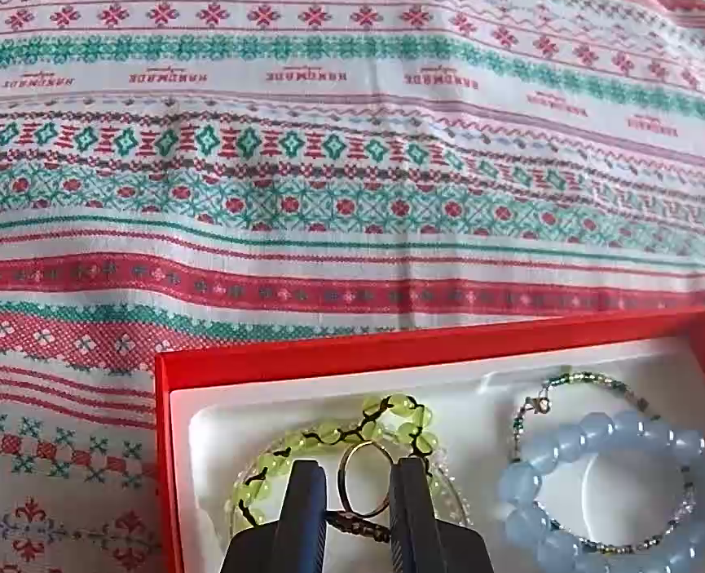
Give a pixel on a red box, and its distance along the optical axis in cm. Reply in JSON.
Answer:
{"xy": [428, 343], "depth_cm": 16.1}

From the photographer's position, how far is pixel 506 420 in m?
0.166

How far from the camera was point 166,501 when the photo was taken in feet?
0.402

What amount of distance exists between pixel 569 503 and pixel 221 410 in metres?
0.100

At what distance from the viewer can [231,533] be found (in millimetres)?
132

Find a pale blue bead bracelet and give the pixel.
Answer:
(599, 441)

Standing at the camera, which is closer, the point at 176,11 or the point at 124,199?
the point at 124,199

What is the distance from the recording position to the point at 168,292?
0.203 metres

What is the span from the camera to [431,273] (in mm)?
231

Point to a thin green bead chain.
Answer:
(583, 375)

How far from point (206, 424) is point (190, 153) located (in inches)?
5.10

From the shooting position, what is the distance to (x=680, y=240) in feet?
0.890

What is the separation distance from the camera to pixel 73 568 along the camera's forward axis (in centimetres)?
14.2

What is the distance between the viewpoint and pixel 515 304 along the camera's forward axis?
23.1 cm

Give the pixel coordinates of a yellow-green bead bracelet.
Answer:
[331, 437]

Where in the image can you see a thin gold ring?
[363, 479]

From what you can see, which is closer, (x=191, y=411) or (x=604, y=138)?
(x=191, y=411)

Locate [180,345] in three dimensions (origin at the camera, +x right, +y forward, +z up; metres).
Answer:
(-0.059, 0.198, -0.020)

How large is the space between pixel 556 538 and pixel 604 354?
64 mm

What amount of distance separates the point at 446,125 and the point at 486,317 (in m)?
0.109

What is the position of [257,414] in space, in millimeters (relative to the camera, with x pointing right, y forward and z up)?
(-25, 152, -33)

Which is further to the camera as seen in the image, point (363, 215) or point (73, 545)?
point (363, 215)
